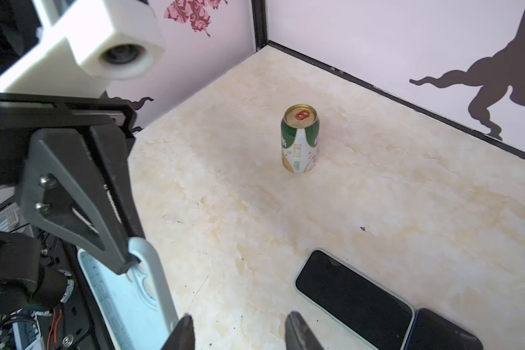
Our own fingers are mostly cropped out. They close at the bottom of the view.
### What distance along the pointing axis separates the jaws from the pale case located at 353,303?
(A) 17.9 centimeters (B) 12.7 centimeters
A

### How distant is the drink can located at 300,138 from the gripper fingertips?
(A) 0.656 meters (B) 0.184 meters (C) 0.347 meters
C

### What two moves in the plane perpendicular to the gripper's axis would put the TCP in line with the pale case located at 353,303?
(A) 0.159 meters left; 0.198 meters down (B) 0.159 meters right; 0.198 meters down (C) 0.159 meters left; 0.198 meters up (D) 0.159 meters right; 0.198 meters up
B

